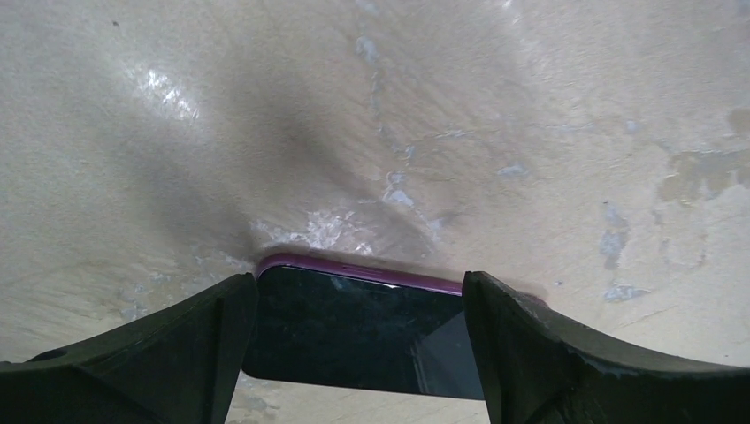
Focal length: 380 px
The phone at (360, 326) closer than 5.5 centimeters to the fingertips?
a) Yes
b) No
a
